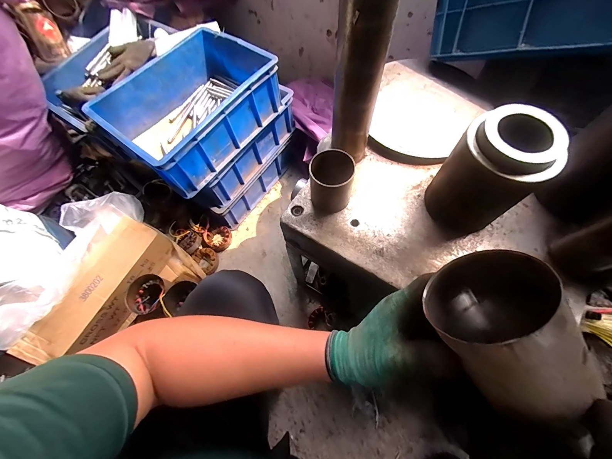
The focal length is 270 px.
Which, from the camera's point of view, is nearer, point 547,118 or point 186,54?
point 547,118

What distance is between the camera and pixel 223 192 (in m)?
0.79

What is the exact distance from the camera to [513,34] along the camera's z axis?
0.46m

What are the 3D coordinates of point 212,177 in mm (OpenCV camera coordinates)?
(-244, -136, 699)

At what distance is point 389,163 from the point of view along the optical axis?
50.3cm

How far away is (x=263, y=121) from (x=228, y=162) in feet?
0.50

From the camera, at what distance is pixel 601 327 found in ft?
1.38

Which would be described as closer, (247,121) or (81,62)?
(247,121)

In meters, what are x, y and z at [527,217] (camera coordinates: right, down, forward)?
(0.368, -0.020, 0.444)

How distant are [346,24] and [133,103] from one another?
2.112ft

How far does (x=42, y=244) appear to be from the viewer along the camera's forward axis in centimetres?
71.7

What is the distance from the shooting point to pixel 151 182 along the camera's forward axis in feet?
2.52

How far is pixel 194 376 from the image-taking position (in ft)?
0.97

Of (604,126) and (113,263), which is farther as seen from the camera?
(113,263)

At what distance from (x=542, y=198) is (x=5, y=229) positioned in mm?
1160

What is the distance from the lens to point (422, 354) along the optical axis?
227 millimetres

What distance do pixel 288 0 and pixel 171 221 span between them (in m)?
0.85

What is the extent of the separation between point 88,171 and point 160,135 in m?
0.41

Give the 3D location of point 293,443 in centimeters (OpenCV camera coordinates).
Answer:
(-3.3, 55.1, 69.0)

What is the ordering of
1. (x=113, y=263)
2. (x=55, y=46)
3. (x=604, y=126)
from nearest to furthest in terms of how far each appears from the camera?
(x=604, y=126), (x=113, y=263), (x=55, y=46)

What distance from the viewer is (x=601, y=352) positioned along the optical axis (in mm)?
433

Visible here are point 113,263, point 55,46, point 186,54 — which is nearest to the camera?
point 113,263

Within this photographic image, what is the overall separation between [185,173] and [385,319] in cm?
54.0
